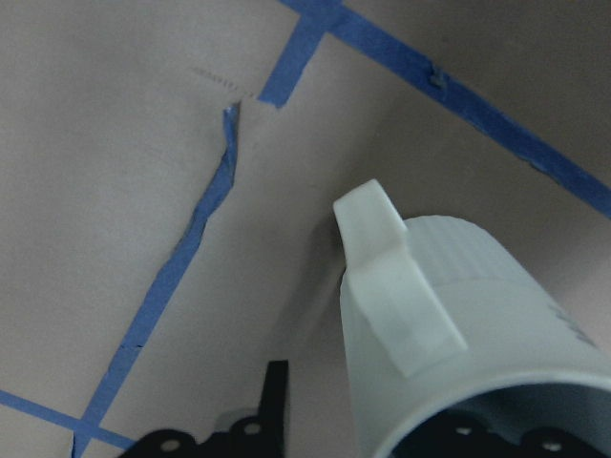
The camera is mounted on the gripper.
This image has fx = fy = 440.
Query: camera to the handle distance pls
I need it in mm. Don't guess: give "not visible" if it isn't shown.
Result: 109 mm
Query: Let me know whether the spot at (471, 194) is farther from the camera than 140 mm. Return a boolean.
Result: true
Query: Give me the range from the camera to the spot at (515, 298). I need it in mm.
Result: 128 mm
